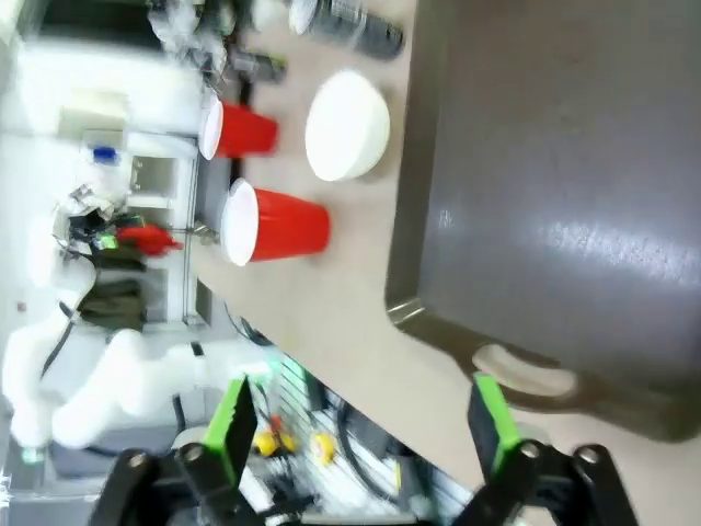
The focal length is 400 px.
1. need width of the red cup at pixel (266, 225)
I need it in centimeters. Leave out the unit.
8.0
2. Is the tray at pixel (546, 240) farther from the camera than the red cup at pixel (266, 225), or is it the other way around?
red cup
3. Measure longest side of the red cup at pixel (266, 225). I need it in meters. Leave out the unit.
0.141
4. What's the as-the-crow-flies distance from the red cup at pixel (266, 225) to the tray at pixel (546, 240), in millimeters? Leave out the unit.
288
